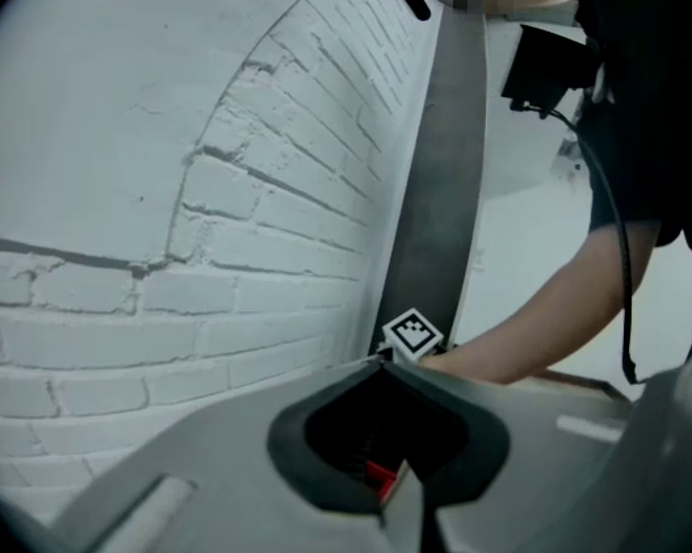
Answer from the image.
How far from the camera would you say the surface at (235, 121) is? Approximately 0.182 m
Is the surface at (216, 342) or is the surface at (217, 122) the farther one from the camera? The surface at (216, 342)
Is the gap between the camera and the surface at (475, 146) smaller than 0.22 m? No
